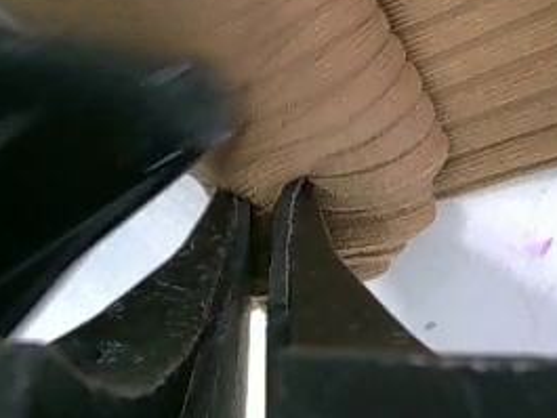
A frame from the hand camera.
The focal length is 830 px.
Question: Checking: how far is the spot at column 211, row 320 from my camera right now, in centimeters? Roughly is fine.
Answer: Approximately 9 cm

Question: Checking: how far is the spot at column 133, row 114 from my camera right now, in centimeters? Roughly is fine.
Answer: Approximately 11 cm

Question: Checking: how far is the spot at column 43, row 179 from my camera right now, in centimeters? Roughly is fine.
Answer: Approximately 10 cm

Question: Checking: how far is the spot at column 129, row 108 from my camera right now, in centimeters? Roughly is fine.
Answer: Approximately 10 cm

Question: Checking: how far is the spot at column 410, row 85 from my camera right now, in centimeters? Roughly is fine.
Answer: Approximately 14 cm

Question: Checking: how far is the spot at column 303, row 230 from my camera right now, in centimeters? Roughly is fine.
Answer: Approximately 12 cm

